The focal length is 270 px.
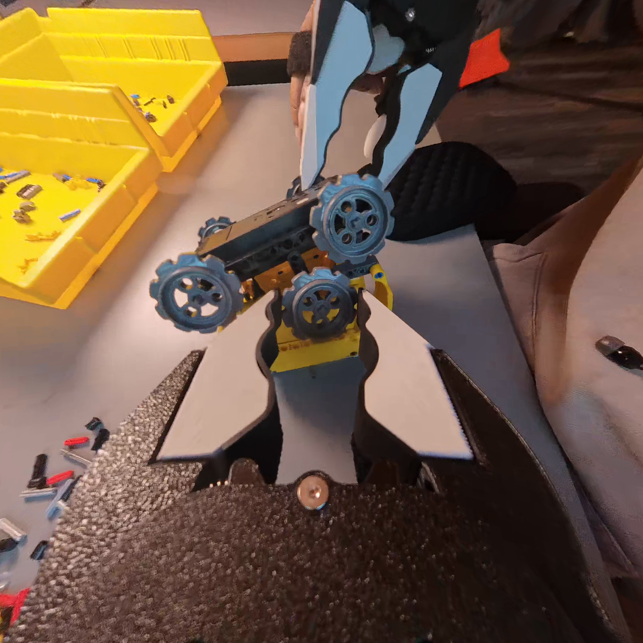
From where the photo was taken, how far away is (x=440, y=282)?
267mm

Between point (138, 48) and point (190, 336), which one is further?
point (138, 48)

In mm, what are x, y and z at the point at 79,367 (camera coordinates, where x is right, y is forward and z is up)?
(-216, 242, -41)

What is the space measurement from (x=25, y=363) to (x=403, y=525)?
1.134 feet

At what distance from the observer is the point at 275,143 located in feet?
1.287

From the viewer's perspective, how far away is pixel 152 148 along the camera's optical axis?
309 millimetres

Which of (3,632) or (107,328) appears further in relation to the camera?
(107,328)

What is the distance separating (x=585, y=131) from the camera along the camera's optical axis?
1.550 metres

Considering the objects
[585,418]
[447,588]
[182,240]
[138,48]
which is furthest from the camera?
[138,48]

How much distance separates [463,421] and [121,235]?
1.253 feet

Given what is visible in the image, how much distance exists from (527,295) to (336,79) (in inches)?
9.40

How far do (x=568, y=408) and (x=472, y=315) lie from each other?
0.096 meters

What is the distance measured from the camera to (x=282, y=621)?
38mm

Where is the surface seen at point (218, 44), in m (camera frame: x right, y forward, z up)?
(-0.165, 0.434, 0.445)

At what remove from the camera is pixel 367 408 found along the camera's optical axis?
7.4 cm

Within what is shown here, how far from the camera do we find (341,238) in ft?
0.457

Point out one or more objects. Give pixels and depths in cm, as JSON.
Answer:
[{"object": "toy vehicle", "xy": [278, 250], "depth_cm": 14.9}, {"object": "grey worktop", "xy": [122, 348], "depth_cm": 24.9}]

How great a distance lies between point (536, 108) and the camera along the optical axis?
1687mm
